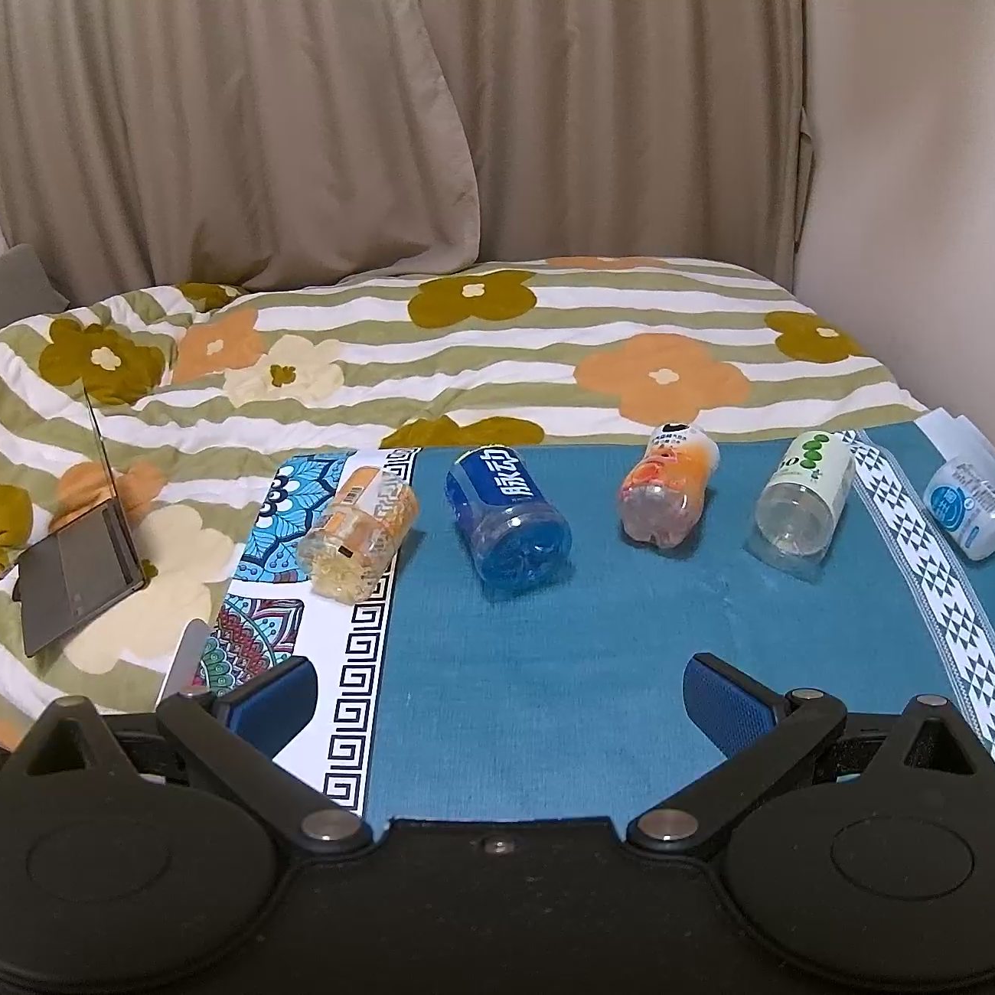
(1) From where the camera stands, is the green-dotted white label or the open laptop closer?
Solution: the green-dotted white label
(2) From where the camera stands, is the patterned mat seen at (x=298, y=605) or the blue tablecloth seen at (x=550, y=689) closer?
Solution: the blue tablecloth
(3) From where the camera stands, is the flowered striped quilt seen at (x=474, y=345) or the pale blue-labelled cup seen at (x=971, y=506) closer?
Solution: the pale blue-labelled cup
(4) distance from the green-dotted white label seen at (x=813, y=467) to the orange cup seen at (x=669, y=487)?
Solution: approximately 114 mm
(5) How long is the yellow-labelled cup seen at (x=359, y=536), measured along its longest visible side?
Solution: approximately 100 mm
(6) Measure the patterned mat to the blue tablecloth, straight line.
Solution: approximately 187 mm
